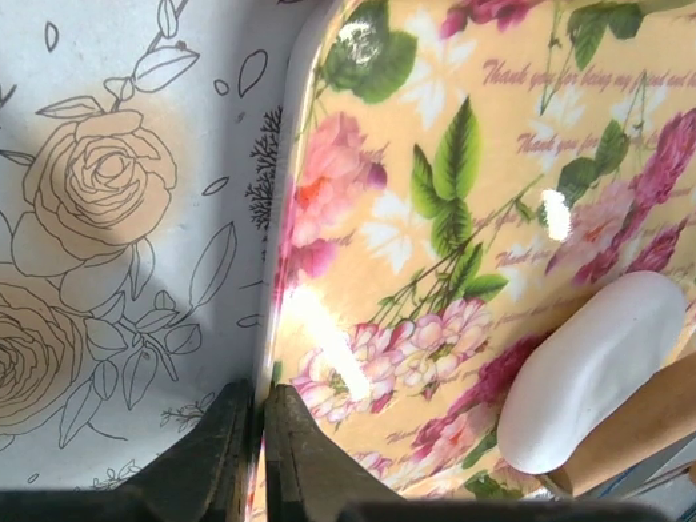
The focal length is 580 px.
Q1. To drop the smooth white dough out of the shot soonest, which way should the camera pan, left or right?
A1. left

Q2. If the gripper moved right, as seen from its wrist camera, would that carry it toward the smooth white dough?
A2. yes

